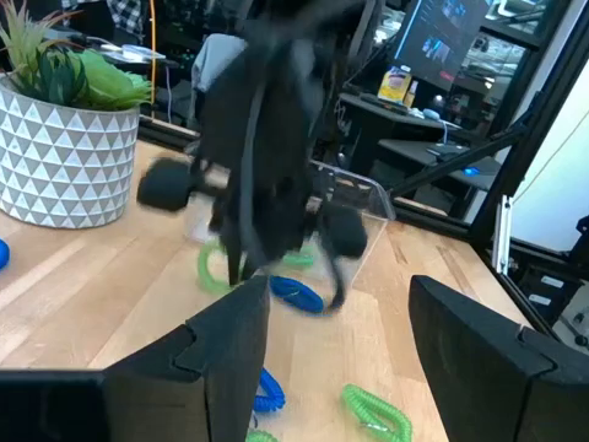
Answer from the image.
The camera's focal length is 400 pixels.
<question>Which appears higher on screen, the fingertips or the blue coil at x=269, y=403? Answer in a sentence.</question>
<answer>The fingertips are higher in the 2D image.</answer>
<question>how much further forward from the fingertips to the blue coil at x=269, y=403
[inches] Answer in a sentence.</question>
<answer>The approach depth from the fingertips to the blue coil at x=269, y=403 is about 4.8 in.</answer>
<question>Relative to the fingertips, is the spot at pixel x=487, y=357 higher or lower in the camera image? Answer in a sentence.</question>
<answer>In the camera image, the spot at pixel x=487, y=357 appears lower than the fingertips.</answer>
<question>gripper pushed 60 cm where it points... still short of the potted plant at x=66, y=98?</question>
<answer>No.</answer>
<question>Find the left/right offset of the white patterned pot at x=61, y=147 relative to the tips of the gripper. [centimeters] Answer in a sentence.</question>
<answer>The left/right gap between the gripper fingers and the white patterned pot at x=61, y=147 measures 23.8 cm left.</answer>
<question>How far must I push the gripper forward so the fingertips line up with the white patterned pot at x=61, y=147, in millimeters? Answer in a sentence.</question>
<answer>Measured along the approach axis, the fingertips are short of the white patterned pot at x=61, y=147 by 271 mm.</answer>
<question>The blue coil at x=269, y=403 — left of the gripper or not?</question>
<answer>Yes.</answer>
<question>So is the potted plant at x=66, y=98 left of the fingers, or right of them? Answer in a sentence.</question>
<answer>To bring the tool in line with the potted plant at x=66, y=98, nudge it left.</answer>
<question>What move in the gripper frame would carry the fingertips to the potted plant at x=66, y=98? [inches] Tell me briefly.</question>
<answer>Move 9.1 in left, 1.6 in up and 11.0 in forward.</answer>
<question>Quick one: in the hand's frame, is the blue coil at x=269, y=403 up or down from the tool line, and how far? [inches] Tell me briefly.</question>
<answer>It's 6.2 in down in the gripper's frame.</answer>
